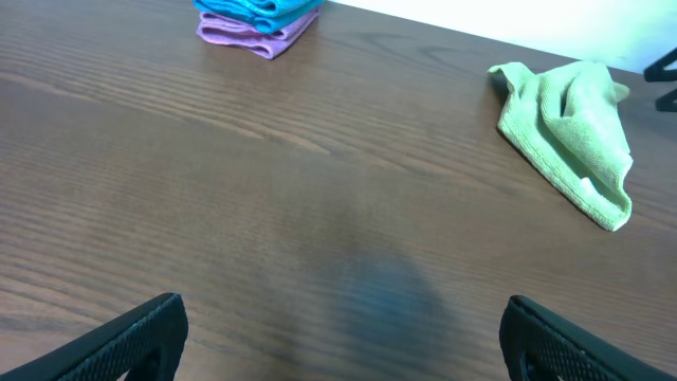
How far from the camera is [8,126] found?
28.3 centimetres

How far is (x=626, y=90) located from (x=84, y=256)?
560 mm

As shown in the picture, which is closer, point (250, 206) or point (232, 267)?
point (232, 267)

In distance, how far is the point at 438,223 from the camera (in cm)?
28.6

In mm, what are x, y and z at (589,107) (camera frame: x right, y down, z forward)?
(243, -82, 332)

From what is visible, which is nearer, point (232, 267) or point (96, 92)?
point (232, 267)

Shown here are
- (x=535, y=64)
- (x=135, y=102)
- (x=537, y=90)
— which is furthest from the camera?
(x=535, y=64)

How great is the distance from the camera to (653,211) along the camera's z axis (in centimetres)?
34.0

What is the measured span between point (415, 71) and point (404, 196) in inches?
8.72

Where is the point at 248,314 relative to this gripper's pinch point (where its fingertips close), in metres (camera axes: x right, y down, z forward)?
(-0.057, 0.043, 0.118)

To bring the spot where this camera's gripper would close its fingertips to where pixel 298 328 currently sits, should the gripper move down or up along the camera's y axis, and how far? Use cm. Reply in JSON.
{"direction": "down", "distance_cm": 5.2}

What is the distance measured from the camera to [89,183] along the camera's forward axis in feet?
0.85

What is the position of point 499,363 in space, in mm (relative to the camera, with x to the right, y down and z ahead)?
(102, 110, 218)

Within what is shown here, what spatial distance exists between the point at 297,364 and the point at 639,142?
482 millimetres

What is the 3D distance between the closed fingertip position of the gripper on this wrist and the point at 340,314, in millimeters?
136

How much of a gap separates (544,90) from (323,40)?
0.28m

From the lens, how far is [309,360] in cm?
20.2

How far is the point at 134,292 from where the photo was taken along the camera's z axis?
21.2cm

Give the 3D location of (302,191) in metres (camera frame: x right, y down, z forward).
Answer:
(-0.033, 0.000, 0.286)

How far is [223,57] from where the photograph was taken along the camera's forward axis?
1.309ft

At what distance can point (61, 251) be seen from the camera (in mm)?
221

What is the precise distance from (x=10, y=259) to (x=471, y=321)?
11.83 inches

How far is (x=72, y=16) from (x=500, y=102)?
0.53 meters

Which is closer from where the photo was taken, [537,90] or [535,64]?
[537,90]

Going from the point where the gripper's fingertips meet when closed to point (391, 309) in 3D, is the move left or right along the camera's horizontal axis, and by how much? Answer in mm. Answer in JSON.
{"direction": "right", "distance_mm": 35}

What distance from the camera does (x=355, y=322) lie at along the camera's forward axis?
8.70 inches

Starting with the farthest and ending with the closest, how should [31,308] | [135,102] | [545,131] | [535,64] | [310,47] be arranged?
[535,64]
[310,47]
[545,131]
[135,102]
[31,308]
